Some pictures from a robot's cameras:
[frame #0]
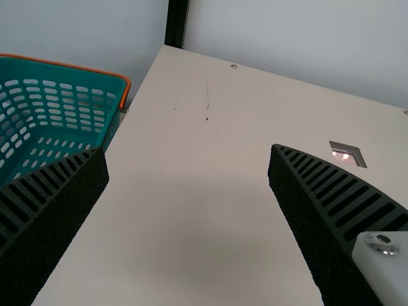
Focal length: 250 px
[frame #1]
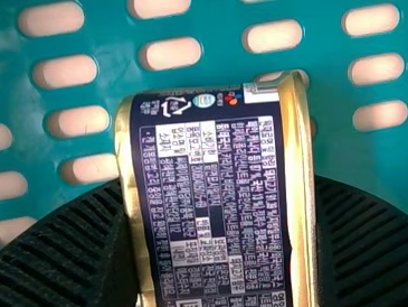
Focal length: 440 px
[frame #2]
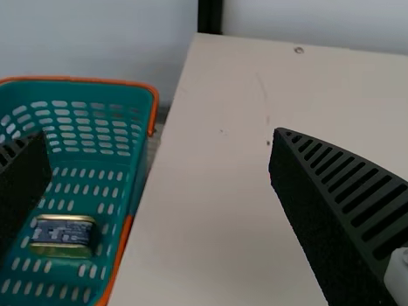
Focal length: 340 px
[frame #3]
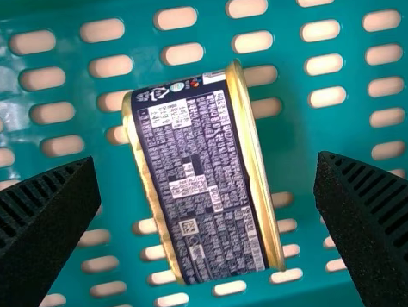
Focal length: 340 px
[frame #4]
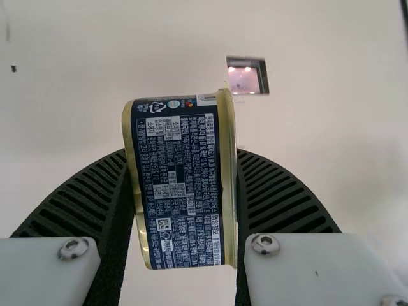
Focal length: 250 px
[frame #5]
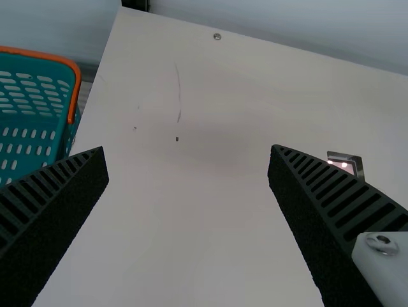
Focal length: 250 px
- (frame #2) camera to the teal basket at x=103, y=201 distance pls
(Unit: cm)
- I'd estimate 60.4 centimeters.
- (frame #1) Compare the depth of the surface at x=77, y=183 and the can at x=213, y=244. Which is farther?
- I'd go with the surface at x=77, y=183.
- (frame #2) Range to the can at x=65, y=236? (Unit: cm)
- 49.9 centimeters from the camera.
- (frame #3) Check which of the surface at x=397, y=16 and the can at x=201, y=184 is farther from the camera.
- The surface at x=397, y=16, I'd say.
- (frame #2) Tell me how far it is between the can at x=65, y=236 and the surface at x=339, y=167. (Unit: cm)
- Looks like 48.2 centimeters.
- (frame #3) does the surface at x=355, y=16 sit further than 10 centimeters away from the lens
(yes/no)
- Yes
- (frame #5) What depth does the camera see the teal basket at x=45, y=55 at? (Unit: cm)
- Approximately 39.5 centimeters.
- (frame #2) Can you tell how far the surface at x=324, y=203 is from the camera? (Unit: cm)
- Around 9.1 centimeters.
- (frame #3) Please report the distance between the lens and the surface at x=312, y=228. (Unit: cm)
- Its depth is about 20.0 centimeters.
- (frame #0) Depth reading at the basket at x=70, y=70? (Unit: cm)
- Somewhere near 51.0 centimeters.
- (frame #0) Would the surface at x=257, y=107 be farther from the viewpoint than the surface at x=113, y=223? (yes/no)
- Yes
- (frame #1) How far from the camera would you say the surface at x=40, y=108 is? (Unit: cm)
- Its depth is about 16.1 centimeters.
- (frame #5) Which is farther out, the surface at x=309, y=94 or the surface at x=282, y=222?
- The surface at x=309, y=94 is further.
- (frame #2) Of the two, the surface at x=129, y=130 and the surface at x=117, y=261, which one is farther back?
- Probably the surface at x=129, y=130.
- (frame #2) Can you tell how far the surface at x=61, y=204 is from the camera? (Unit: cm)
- Approximately 59.6 centimeters.
